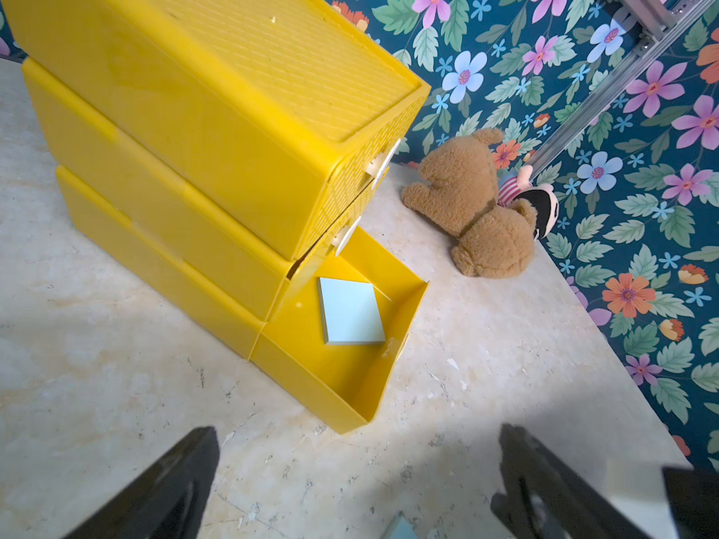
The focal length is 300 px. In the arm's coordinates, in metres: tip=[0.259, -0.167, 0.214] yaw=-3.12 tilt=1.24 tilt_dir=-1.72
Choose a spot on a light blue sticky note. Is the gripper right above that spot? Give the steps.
Light blue sticky note: pixel (349, 304)
Where the gripper would land: (248, 510)
Gap right in the picture: about 0.068 m
Gap up in the picture: about 0.191 m
Picture right, in the arm's axes = (cos(yaw), sin(yaw)) = (cos(-3.12), sin(-3.12)) = (-1.000, -0.022)
Picture up, in the arm's axes = (-sin(yaw), cos(yaw)) = (0.022, -1.000)
Move = gap right * picture right + gap up * picture up = 0.068 * (-1.000, -0.022) + 0.191 * (0.022, -1.000) = (-0.064, -0.192) m
Goal = tip + move = (0.259, -0.167) + (-0.064, -0.192) = (0.195, -0.359) m
Length of the move = sqrt((-0.064)^2 + (-0.192)^2) = 0.202 m
Lined up (within 0.02 m)? 0.202 >= 0.02, so no
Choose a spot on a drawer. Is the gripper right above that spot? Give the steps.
Drawer: pixel (208, 77)
Where the gripper would land: (248, 510)
Gap right in the picture: about -0.089 m
Gap up in the picture: about 0.130 m
Picture right, in the arm's axes = (cos(yaw), sin(yaw)) = (cos(-3.12), sin(-3.12)) = (-1.000, -0.022)
Picture up, in the arm's axes = (-sin(yaw), cos(yaw)) = (0.022, -1.000)
Move = gap right * picture right + gap up * picture up = -0.089 * (-1.000, -0.022) + 0.130 * (0.022, -1.000) = (0.092, -0.128) m
Goal = tip + move = (0.259, -0.167) + (0.092, -0.128) = (0.351, -0.295) m
Length of the move = sqrt(0.092^2 + (-0.128)^2) = 0.158 m
Lined up (within 0.02 m)? 0.158 >= 0.02, so no
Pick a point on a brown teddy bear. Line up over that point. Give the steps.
Brown teddy bear: pixel (493, 229)
Where the gripper would land: (248, 510)
Gap right in the picture: about 0.276 m
Gap up in the picture: about 0.338 m
Picture right, in the arm's axes = (cos(yaw), sin(yaw)) = (cos(-3.12), sin(-3.12)) = (-1.000, -0.022)
Picture up, in the arm's axes = (-sin(yaw), cos(yaw)) = (0.022, -1.000)
Move = gap right * picture right + gap up * picture up = 0.276 * (-1.000, -0.022) + 0.338 * (0.022, -1.000) = (-0.269, -0.344) m
Goal = tip + move = (0.259, -0.167) + (-0.269, -0.344) = (-0.010, -0.511) m
Length of the move = sqrt((-0.269)^2 + (-0.344)^2) = 0.437 m
Lined up before the move (within 0.02 m)? 0.437 >= 0.02, so no
